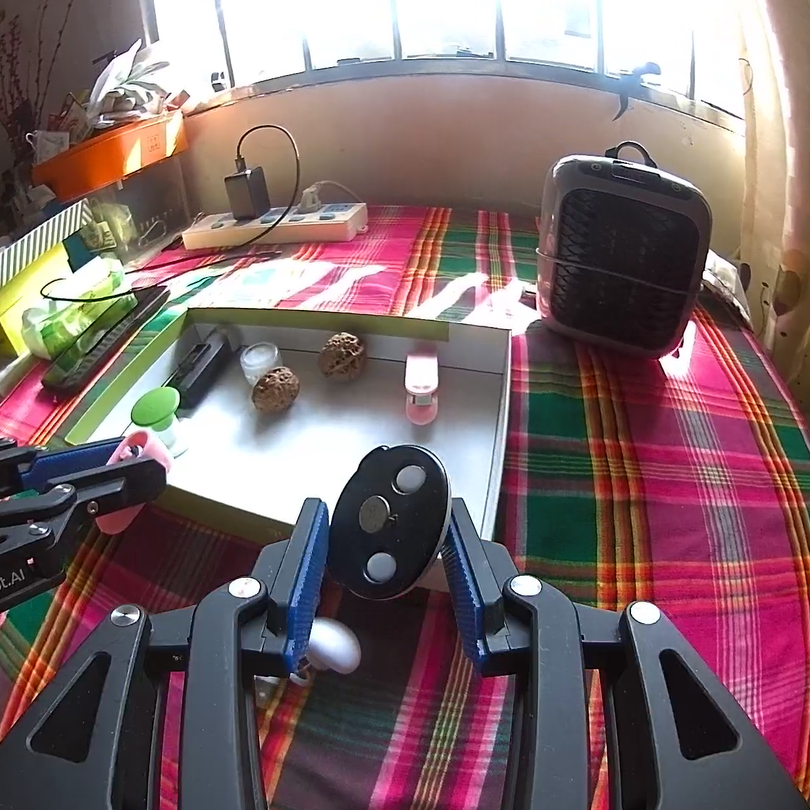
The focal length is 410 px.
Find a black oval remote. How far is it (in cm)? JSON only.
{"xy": [389, 523], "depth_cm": 10.4}
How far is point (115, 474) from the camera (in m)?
0.130
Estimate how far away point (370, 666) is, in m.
0.138
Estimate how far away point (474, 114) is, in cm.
42.4
